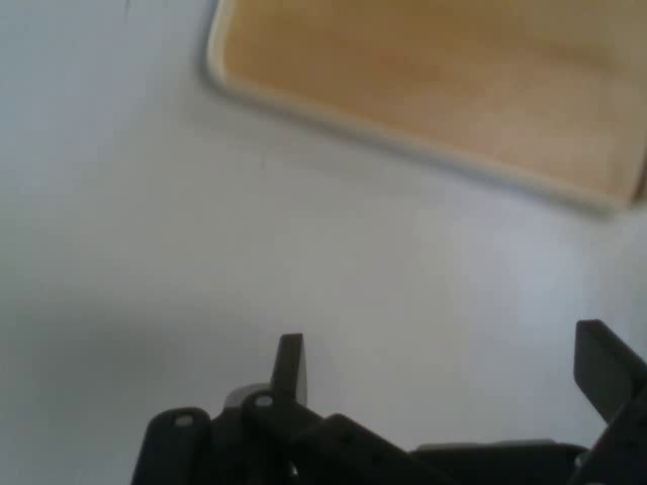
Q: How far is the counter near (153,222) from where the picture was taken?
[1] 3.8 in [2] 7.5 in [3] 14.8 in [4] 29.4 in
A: [3] 14.8 in
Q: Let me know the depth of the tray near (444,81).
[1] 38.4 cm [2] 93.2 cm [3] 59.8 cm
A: [1] 38.4 cm
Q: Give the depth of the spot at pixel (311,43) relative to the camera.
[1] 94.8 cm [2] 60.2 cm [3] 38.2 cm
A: [3] 38.2 cm
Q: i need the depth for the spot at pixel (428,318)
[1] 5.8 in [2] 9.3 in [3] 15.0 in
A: [3] 15.0 in
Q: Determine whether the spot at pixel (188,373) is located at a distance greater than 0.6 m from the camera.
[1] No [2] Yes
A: [1] No
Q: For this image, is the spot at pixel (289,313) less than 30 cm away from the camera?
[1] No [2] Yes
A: [1] No
